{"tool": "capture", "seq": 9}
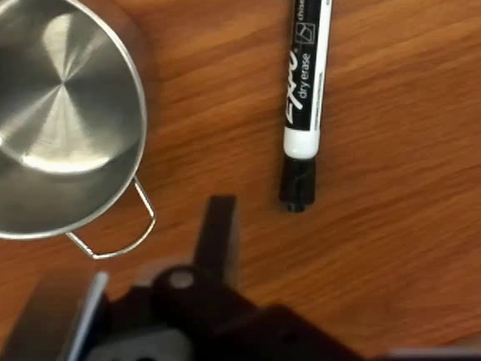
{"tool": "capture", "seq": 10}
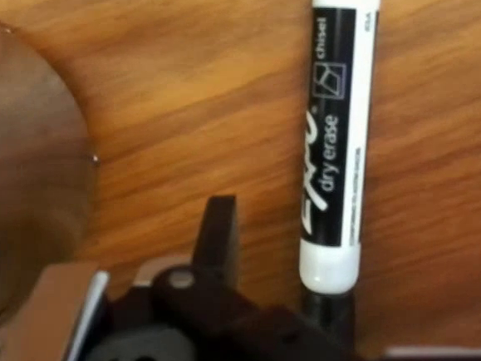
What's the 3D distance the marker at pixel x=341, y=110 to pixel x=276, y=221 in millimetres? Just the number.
42

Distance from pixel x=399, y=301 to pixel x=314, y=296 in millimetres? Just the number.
28

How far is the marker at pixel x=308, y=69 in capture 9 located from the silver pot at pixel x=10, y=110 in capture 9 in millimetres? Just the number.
140

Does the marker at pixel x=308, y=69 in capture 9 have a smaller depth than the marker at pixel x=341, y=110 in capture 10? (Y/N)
N

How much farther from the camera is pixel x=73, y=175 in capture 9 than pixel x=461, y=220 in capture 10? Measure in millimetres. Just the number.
123

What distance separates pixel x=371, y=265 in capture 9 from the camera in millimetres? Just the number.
323

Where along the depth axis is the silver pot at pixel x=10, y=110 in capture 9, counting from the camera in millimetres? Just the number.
295

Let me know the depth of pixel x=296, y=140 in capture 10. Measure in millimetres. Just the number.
178

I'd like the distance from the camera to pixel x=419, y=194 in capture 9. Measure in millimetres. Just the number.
311

